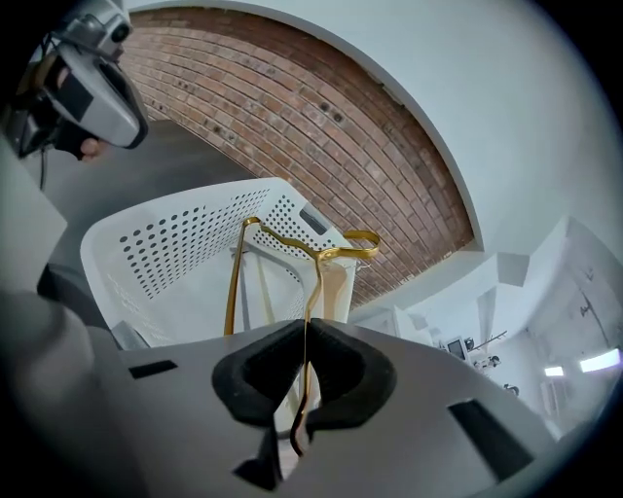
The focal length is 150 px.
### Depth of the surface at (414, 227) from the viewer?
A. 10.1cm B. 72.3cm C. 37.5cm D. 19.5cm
B.

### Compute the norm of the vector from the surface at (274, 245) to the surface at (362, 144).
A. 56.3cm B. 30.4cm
A.

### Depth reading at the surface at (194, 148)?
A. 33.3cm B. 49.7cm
B.

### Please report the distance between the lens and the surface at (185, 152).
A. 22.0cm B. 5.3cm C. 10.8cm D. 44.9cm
D.

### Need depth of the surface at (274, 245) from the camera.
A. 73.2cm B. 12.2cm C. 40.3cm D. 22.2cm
C.

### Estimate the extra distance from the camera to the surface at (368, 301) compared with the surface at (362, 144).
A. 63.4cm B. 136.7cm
A.

